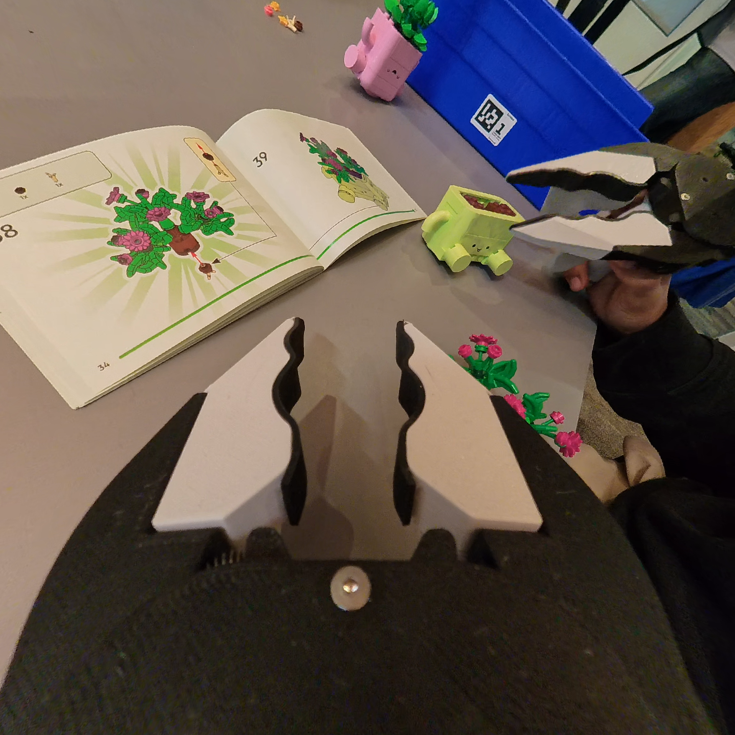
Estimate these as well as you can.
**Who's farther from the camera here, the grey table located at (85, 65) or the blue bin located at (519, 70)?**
blue bin

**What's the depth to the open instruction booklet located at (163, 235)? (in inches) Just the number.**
5.9

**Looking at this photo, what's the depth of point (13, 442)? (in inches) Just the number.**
4.3

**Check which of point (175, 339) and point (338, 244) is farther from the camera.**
point (338, 244)

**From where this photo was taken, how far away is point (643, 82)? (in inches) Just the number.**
151.2

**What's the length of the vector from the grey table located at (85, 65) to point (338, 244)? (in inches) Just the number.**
6.9

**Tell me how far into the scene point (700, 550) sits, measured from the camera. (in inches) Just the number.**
8.8

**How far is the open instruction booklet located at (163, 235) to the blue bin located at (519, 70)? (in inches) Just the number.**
14.5

